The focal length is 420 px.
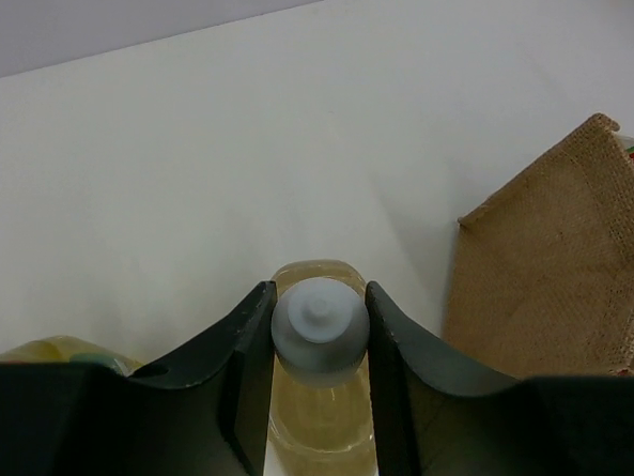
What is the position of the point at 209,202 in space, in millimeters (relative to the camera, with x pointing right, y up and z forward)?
(-89, 29, 343)

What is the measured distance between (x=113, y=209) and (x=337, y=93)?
0.224m

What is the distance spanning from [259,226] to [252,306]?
0.727ft

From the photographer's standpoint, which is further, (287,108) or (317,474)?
(287,108)

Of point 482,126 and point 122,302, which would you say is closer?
point 122,302

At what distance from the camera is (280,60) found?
0.408m

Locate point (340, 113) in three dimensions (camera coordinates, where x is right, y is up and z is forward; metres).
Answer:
(0.022, 0.114, 0.386)

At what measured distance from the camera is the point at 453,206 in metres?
0.354

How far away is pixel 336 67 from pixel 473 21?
0.548 feet

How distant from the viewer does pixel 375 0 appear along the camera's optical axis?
450 mm

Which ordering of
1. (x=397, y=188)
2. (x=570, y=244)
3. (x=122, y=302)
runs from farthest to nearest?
1. (x=397, y=188)
2. (x=122, y=302)
3. (x=570, y=244)

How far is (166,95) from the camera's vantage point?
383mm

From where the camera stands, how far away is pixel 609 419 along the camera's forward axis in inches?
1.21

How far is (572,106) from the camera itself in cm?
40.7

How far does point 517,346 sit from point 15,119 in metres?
0.435

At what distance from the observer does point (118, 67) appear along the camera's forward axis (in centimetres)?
39.3

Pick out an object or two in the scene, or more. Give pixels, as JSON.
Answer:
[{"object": "amber bottle", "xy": [321, 436]}]

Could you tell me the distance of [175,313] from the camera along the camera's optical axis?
0.305m
